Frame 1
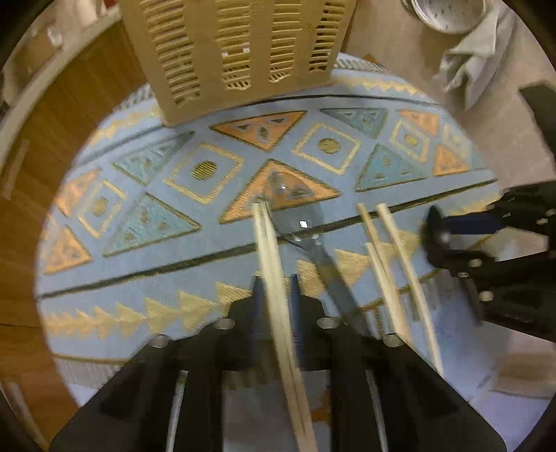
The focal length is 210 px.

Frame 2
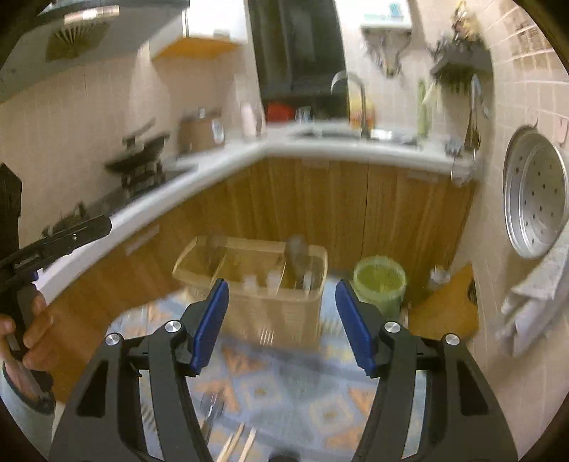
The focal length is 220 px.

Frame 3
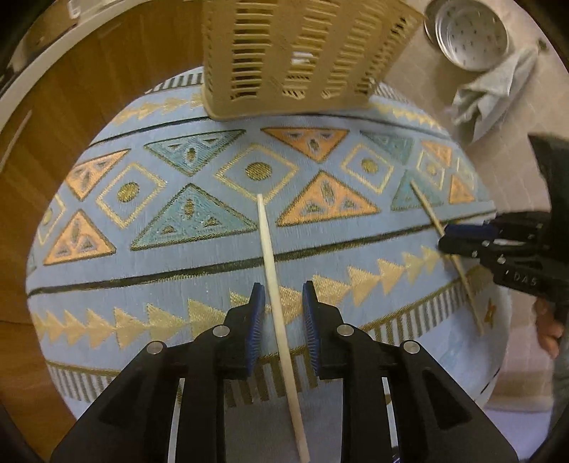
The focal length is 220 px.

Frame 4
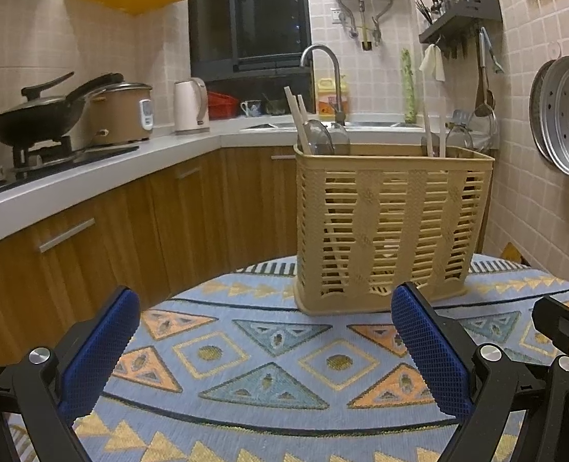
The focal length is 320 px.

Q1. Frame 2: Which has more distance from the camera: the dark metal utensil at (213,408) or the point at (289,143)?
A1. the point at (289,143)

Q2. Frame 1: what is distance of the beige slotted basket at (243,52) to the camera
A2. 122 millimeters

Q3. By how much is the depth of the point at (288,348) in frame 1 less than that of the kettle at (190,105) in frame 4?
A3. 1103 millimeters

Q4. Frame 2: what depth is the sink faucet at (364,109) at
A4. 1085 millimeters

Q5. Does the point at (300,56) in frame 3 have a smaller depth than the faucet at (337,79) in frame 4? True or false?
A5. true

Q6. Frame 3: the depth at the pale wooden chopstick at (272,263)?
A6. 140 millimeters

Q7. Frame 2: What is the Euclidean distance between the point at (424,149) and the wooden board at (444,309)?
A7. 733 millimeters

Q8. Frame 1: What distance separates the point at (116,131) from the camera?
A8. 162 millimeters

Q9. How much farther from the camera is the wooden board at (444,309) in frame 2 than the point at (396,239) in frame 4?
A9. 400 millimeters

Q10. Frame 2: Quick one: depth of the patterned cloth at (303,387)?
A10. 253 millimeters

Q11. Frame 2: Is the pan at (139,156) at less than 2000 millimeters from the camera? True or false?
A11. true

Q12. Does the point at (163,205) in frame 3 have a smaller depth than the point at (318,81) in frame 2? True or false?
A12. true

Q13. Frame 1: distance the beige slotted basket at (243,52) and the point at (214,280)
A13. 172 millimeters

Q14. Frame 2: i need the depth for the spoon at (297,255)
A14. 266 millimeters

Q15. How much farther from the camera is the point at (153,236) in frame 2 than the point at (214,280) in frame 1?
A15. 508 millimeters

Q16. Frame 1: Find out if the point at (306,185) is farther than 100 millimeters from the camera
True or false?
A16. true

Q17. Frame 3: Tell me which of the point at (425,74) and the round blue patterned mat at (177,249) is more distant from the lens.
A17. the point at (425,74)

